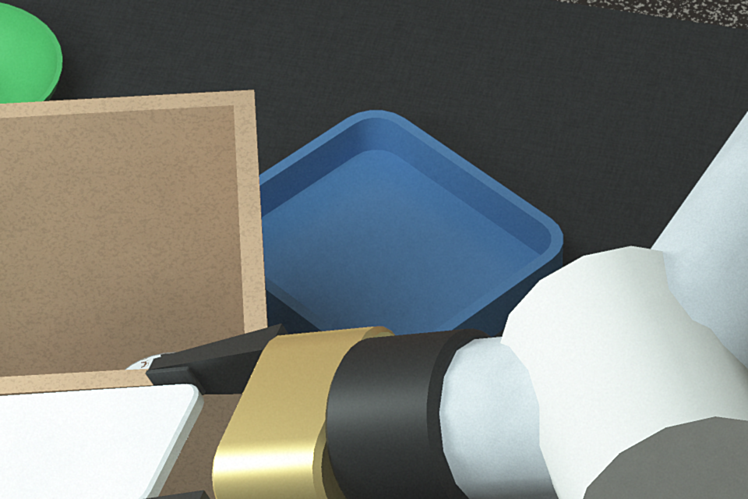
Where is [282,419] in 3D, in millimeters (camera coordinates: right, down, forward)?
(-36, 67, 1314)

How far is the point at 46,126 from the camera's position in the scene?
1668mm

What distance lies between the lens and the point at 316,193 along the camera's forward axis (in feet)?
6.347

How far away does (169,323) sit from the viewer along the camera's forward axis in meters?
1.771

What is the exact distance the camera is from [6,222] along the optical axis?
171.2 cm

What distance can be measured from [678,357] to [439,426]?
4.04 inches

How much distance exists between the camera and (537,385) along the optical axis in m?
1.248

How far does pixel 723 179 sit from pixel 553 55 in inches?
29.25

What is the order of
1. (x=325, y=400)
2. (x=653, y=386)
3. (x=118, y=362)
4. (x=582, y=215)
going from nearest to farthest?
(x=653, y=386), (x=325, y=400), (x=118, y=362), (x=582, y=215)

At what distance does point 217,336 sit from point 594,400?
23.04 inches

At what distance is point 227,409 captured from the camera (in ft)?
5.064

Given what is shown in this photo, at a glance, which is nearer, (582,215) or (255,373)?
(255,373)

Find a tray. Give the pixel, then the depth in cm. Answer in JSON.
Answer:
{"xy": [396, 235], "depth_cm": 190.9}

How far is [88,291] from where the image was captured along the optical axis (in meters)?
1.751

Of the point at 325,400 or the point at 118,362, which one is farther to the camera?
the point at 118,362

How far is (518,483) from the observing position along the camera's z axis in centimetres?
126.4

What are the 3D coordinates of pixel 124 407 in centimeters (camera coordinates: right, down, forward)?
(-10.5, 6.7, 140.6)

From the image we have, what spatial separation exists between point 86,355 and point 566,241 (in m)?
0.298
